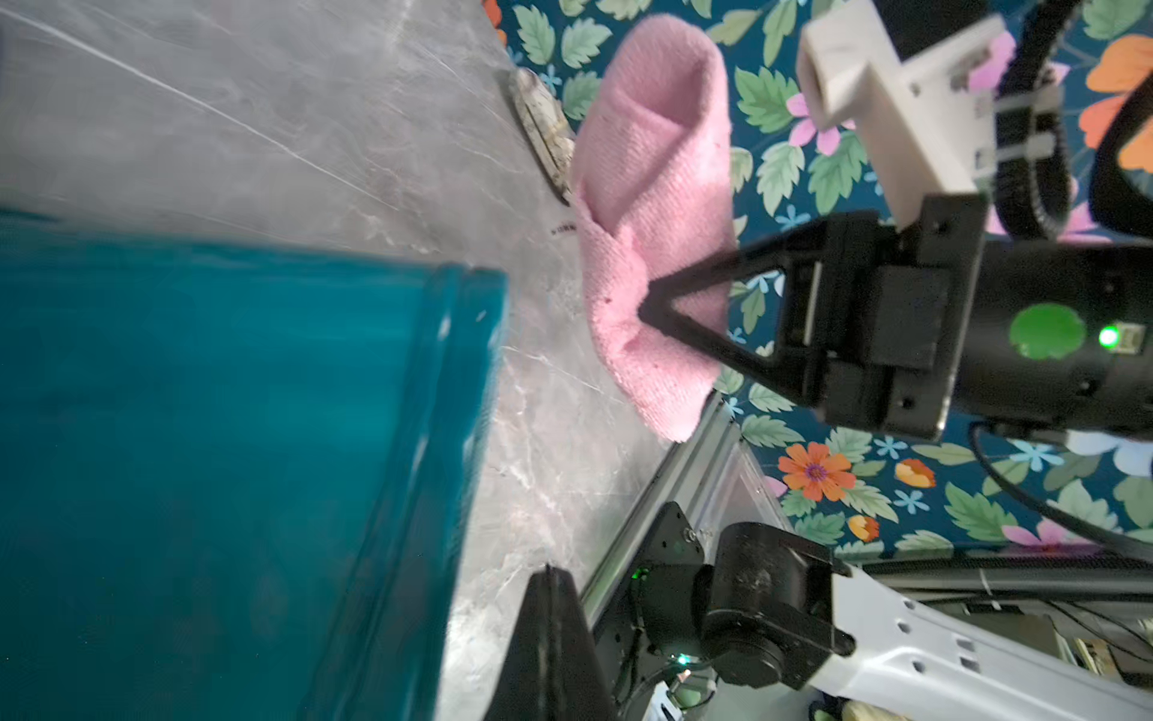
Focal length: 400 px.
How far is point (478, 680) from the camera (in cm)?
25.4
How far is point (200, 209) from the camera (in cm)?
23.2
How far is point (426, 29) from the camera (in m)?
0.410
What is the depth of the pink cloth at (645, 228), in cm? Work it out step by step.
Real size ≈ 7.0 cm
Edge pixels: (576, 232), (732, 225)
Size in the image = √((732 - 576)² + (232 - 225)²) = 156 px
Depth = focal length × real size / size in the image = 400 × 7.0 / 156 = 17.9 cm
